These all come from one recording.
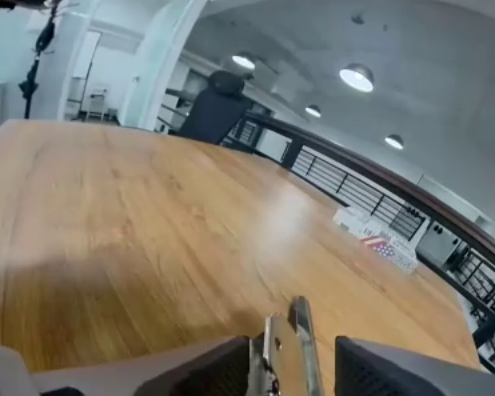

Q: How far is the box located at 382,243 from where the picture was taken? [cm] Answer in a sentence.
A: The camera depth at the box located at 382,243 is 44.1 centimetres.
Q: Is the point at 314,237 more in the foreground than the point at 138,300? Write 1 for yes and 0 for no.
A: 0
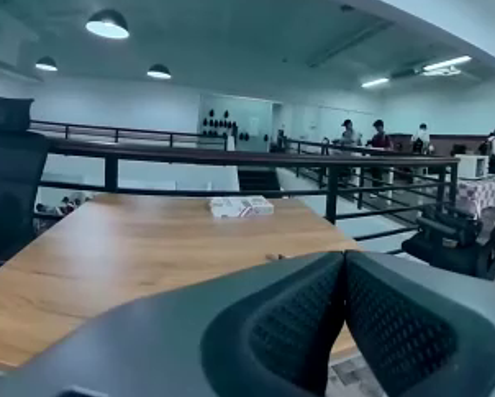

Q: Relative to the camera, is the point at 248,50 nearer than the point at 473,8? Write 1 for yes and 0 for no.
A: 0
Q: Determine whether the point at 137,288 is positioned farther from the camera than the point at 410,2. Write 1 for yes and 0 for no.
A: 0
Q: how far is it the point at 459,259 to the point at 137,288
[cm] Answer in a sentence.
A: The real-world distance between the point at 459,259 and the point at 137,288 is approximately 192.2 centimetres.
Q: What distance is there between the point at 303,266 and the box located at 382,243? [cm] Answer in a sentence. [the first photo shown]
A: The segment joining the point at 303,266 and the box located at 382,243 has a length of 31.7 centimetres.
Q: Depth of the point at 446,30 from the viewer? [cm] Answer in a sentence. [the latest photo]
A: The camera is separated from the point at 446,30 by 157.9 centimetres.
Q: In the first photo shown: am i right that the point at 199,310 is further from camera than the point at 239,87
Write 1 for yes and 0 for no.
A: 0
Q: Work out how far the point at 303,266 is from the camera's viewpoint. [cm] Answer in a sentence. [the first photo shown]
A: Along the camera's viewing axis, the point at 303,266 is 27.1 centimetres out.
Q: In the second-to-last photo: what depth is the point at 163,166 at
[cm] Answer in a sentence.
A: The point at 163,166 is at a depth of 44.3 centimetres.
